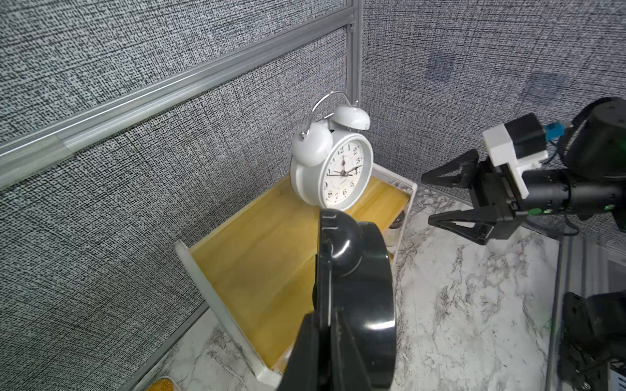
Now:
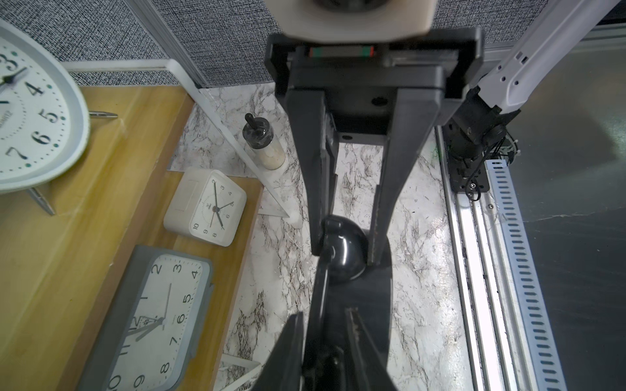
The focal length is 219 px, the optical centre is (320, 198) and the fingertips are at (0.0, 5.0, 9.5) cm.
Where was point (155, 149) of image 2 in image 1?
[386, 218]
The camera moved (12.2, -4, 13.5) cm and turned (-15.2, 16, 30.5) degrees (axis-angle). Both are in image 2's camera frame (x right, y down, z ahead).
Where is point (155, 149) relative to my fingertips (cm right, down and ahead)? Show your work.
In image 1: (386, 218)
Lens distortion: small
Corrected for the turn = (386, 218) rotated by (15.2, -16, -30.5) degrees = (312, 142)
Parallax in x = 312 - 155 = 157 px
Pixels from centre = 312 - 320 = -8 px
Depth = (focal length · move right - pixels from centre · move ahead) / parallax = (219 · 12.2 - (-8) · 13.5) / 157 = (2671.8 - (-108)) / 157 = 2779.8 / 157 = 17.7 cm
Right of the camera ≈ -13.4 cm
Down from the camera ≈ -3.8 cm
Offset = (right, down, depth) - fingertips = (-13.4, -3.8, 17.7) - (0.0, 5.0, 9.5) = (-13.4, -8.8, 8.2) cm
Would closing now pinch that exact spot? no
